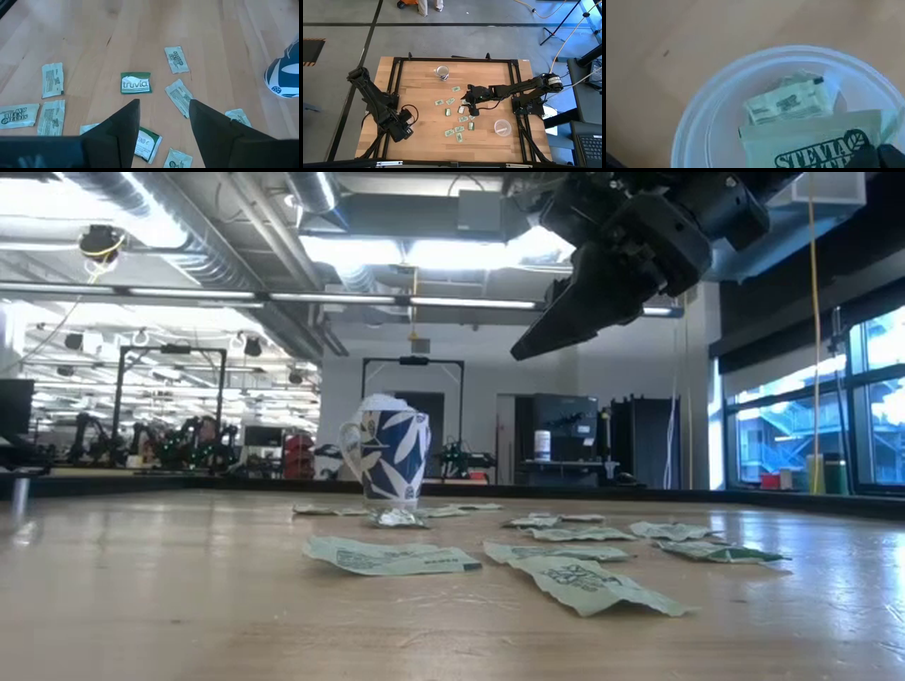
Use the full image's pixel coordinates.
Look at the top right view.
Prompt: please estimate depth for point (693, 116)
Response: 14.5 cm

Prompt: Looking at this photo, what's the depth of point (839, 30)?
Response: 21.4 cm

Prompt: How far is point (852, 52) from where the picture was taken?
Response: 21.6 cm

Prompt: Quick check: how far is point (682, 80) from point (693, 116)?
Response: 9.0 cm

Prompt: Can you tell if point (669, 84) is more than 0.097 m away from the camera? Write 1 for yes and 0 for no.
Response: 1

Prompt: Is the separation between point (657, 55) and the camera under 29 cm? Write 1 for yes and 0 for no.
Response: 1

